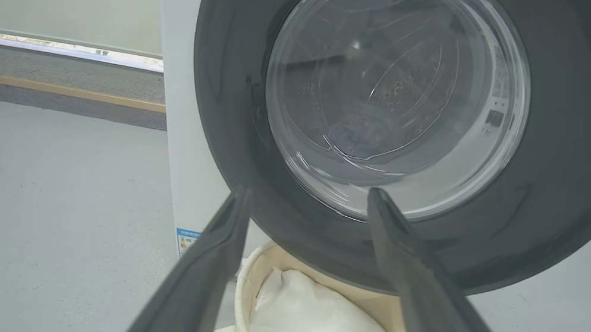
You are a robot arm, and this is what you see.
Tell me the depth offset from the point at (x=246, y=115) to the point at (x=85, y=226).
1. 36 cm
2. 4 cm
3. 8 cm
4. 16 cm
1
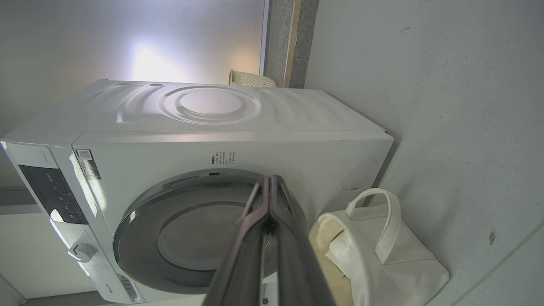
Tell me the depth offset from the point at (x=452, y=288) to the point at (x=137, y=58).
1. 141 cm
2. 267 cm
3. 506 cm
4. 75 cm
4
